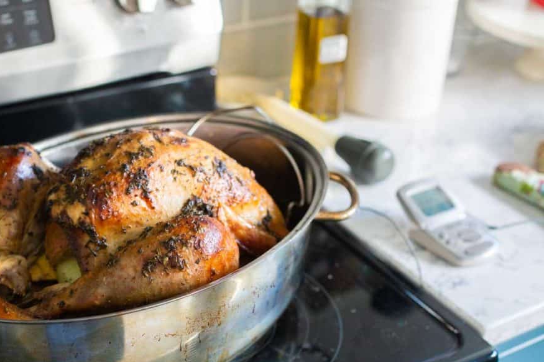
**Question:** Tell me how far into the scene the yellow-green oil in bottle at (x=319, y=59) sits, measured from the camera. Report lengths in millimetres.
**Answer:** approximately 1673 millimetres

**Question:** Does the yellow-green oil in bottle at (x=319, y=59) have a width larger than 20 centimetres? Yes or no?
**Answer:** no

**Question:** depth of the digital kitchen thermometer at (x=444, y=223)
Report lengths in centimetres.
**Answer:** approximately 140.7 centimetres

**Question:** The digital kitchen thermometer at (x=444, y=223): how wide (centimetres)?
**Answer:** approximately 7.0 centimetres

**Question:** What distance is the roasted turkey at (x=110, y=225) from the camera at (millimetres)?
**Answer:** approximately 1156 millimetres

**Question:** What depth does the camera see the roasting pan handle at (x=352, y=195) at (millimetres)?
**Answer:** approximately 1257 millimetres

